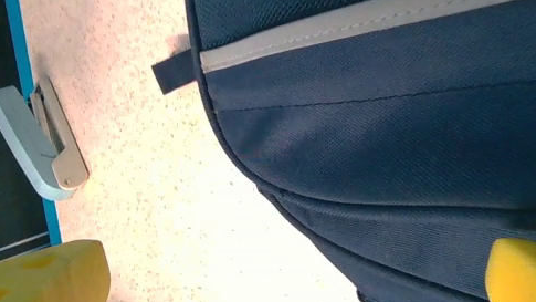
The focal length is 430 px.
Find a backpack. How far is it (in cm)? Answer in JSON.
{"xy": [412, 58], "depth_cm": 12.4}
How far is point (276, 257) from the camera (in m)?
0.321
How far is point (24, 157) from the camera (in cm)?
48.3
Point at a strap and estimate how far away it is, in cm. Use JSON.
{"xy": [174, 73], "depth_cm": 33.3}
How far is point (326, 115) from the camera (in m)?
0.148
